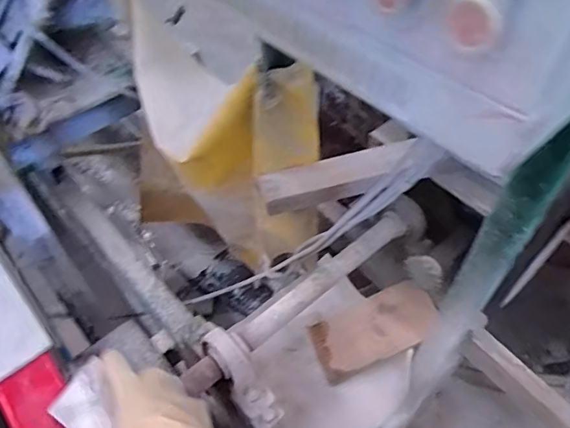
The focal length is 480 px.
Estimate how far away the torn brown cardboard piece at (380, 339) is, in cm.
95.0
